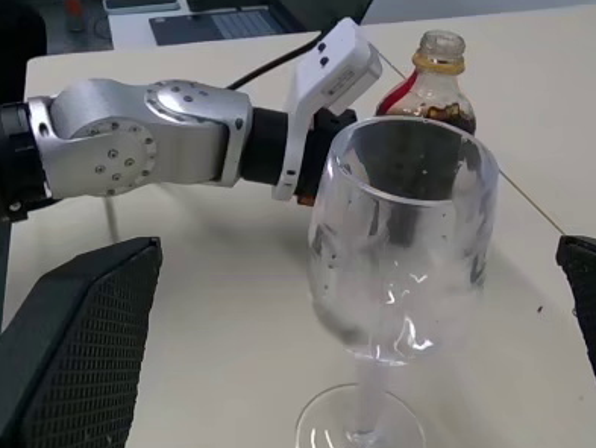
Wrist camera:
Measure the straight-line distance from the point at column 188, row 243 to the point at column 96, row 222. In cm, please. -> 7 centimeters.
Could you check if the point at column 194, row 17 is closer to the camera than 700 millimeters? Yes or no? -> No.
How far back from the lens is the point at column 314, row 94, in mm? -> 351 millimeters.
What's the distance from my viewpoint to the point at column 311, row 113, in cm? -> 36 centimeters.
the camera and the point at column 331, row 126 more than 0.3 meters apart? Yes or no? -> Yes.
